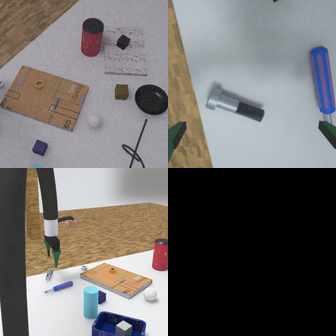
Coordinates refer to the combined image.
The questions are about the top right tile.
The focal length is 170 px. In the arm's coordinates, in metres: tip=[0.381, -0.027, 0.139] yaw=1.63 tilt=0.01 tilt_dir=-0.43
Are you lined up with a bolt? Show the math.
Bolt: pixel (233, 105)
Spot straight below the gripper: (248, 93)
Error right in the image ≈ -0.016 m
Error up in the image ≈ -0.007 m
Image right, in the arm's axes = (cos(yaw), sin(yaw)) = (cos(1.63), sin(1.63)) = (-0.059, 0.998)
Image up, in the arm's axes = (-sin(yaw), cos(yaw)) = (-0.998, -0.059)
Move = error right × image right + error up × image up = -0.016 × (-0.059, 0.998) + (-0.007) × (-0.998, -0.059) = (0.008, -0.016) m
Goal = tip + move = (0.381, -0.027) + (0.008, -0.016) = (0.389, -0.043) m
Length of the move = √(0.008² + (-0.016)²) = 0.018 m
Lined up (within 0.02 m)? 0.018 < 0.02, so yes
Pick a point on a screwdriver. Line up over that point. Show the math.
Screwdriver: pixel (323, 81)
Spot straight below the gripper: (248, 93)
Error right in the image ≈ 0.079 m
Error up in the image ≈ 0.019 m
Image right, in the arm's axes = (cos(yaw), sin(yaw)) = (cos(1.63), sin(1.63)) = (-0.059, 0.998)
Image up, in the arm's axes = (-sin(yaw), cos(yaw)) = (-0.998, -0.059)
Move = error right × image right + error up × image up = 0.079 × (-0.059, 0.998) + 0.019 × (-0.998, -0.059) = (-0.024, 0.078) m
Goal = tip + move = (0.381, -0.027) + (-0.024, 0.078) = (0.357, 0.051) m
Length of the move = √((-0.024)² + 0.078²) = 0.082 m
Lined up before the move (within 0.02 m)? 0.082 ≥ 0.02, so no
